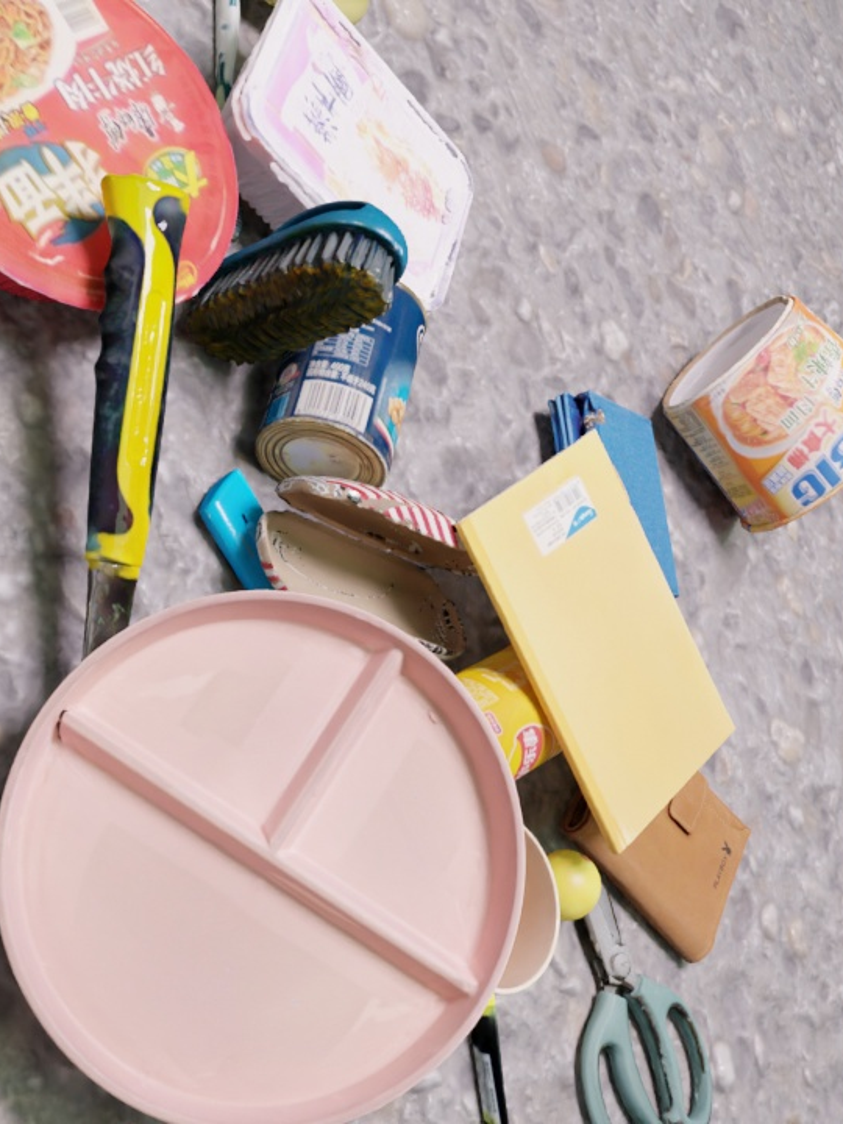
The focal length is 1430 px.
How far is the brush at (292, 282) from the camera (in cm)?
75.0
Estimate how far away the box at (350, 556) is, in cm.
77.8
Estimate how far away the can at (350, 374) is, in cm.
79.5
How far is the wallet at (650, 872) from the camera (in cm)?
90.3
